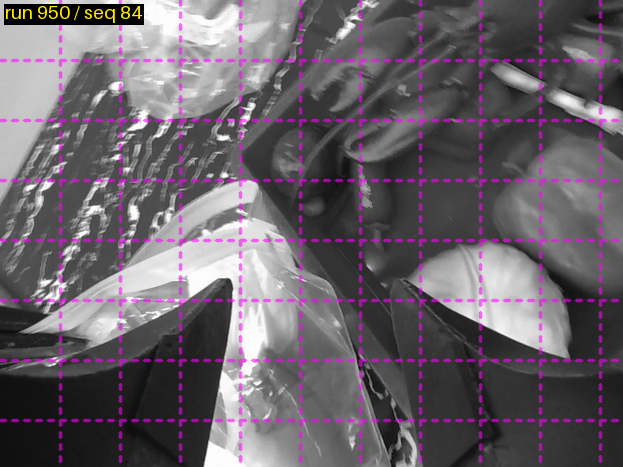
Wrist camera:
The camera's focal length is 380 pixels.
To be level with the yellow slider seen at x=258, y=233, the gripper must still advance 0.015 meters.
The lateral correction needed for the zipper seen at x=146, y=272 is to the left.
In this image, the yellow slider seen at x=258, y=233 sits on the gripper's left.
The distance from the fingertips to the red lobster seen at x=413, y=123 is 0.158 meters.
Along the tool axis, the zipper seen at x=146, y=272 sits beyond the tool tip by 0.007 meters.
